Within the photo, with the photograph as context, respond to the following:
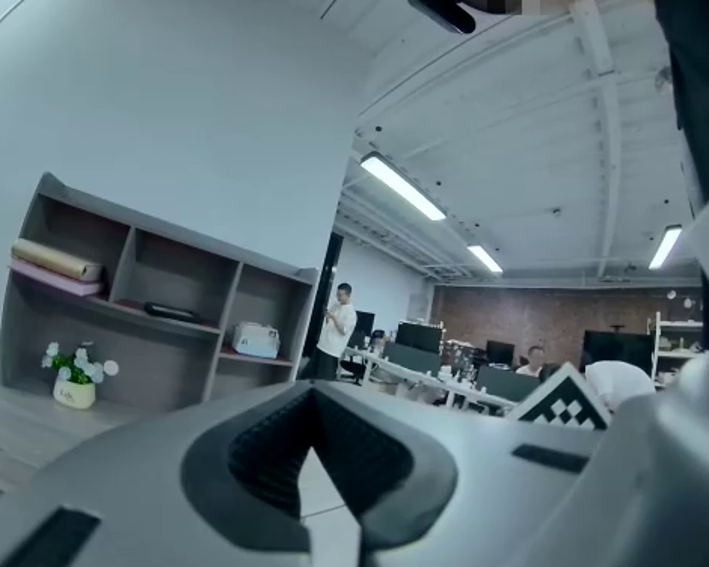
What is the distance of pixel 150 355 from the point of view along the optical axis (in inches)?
18.86

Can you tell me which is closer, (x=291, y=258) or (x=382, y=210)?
(x=291, y=258)

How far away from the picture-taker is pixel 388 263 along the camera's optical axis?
429.0 cm

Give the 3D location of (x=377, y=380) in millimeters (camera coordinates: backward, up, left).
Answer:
(-2695, -1183, -308)

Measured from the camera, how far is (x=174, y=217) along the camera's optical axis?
513 mm

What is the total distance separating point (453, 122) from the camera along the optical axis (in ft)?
5.099

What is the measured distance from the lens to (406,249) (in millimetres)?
4107

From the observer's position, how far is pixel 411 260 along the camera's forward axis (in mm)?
4290

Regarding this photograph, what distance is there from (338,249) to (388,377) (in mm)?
2030

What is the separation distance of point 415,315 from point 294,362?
171.59 inches

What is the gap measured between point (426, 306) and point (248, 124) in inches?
191.51

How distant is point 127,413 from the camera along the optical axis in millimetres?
391

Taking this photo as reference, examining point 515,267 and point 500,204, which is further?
point 515,267

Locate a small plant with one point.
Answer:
(74, 377)

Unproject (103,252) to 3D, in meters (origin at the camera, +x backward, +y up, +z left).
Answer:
(-0.378, 0.079, 0.661)

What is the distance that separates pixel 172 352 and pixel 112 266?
30.8 cm

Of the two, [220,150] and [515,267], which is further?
[515,267]

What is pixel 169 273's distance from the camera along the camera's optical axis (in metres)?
0.518
